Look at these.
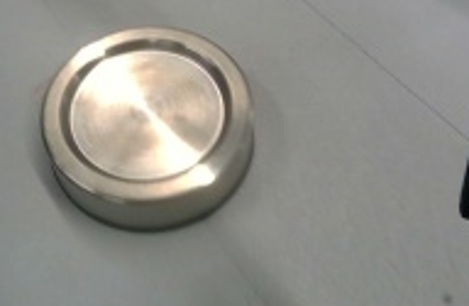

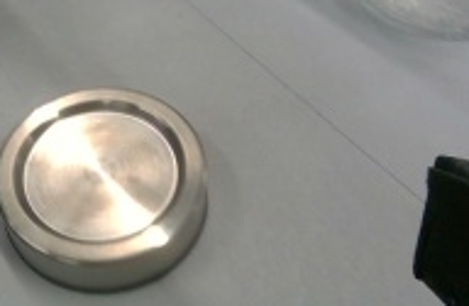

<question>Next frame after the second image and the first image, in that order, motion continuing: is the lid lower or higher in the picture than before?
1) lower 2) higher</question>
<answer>2)</answer>
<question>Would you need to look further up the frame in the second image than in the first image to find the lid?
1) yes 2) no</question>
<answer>2)</answer>
